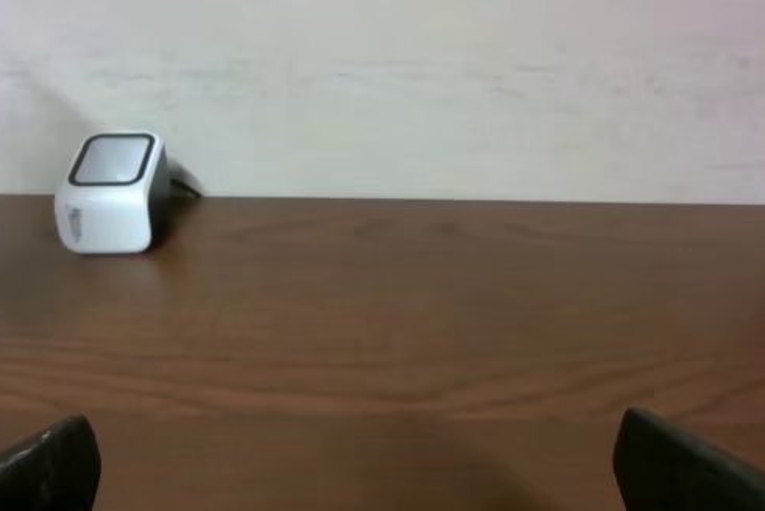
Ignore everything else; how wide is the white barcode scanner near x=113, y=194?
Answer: around 10.3 cm
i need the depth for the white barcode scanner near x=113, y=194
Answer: around 45.8 cm
